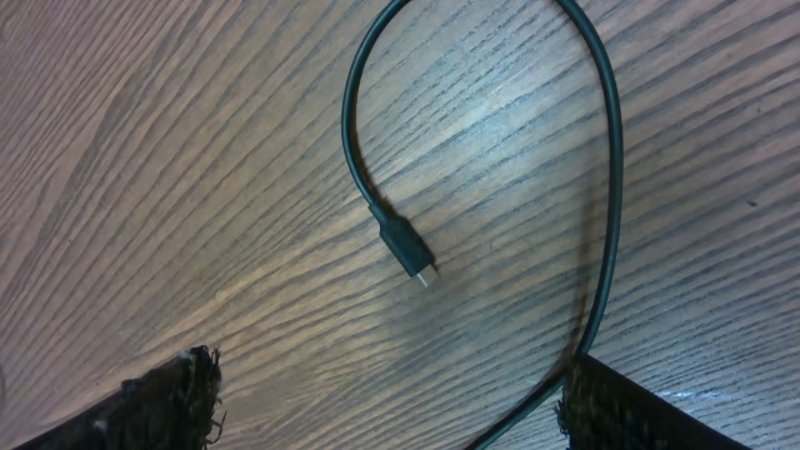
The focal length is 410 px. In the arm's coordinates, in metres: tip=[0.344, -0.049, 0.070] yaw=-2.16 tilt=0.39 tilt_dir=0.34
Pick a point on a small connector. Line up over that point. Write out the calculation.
Small connector: at (404, 241)
Spot straight below the gripper: (458, 271)
Error right in the image ≈ -0.023 m
Error up in the image ≈ 0.011 m
Image right, in the arm's axes = (cos(yaw), sin(yaw)) = (cos(-2.16), sin(-2.16)) = (-0.556, -0.831)
Image up, in the arm's axes = (-sin(yaw), cos(yaw)) = (0.831, -0.556)
Move = error right * image right + error up * image up = -0.023 * (-0.556, -0.831) + 0.011 * (0.831, -0.556) = (0.022, 0.013) m
Target = tip + move = (0.344, -0.049) + (0.022, 0.013) = (0.366, -0.036) m
Length of the move = sqrt(0.022^2 + 0.013^2) = 0.026 m
Lined up already (within 0.02 m)? 0.026 >= 0.02, so no
